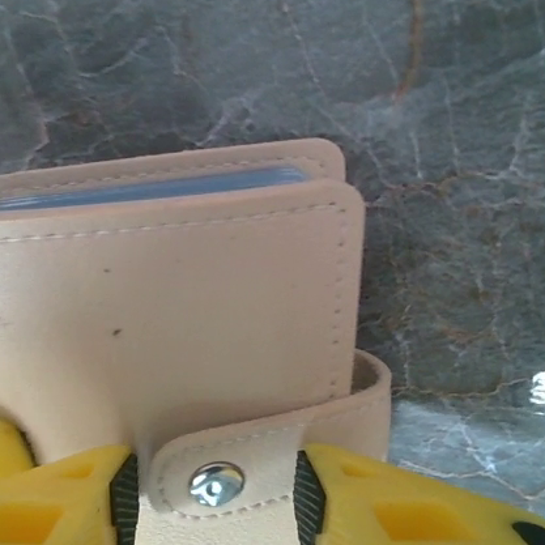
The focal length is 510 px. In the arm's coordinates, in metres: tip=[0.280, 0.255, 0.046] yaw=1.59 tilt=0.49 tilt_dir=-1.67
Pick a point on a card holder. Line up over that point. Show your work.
Card holder: at (147, 301)
Spot straight below the gripper: (216, 466)
Gap right in the image ≈ -0.008 m
Gap up in the image ≈ 0.035 m
Image right, in the arm's axes = (cos(yaw), sin(yaw)) = (cos(1.59), sin(1.59)) = (-0.019, 1.000)
Image up, in the arm's axes = (-sin(yaw), cos(yaw)) = (-1.000, -0.019)
Move = gap right × image right + gap up × image up = -0.008 × (-0.019, 1.000) + 0.035 × (-1.000, -0.019) = (-0.035, -0.009) m
Goal = tip + move = (0.280, 0.255) + (-0.035, -0.009) = (0.245, 0.246) m
Length of the move = √((-0.035)² + (-0.009)²) = 0.036 m
Lined up before the move (within 0.02 m)? 0.036 ≥ 0.02, so no
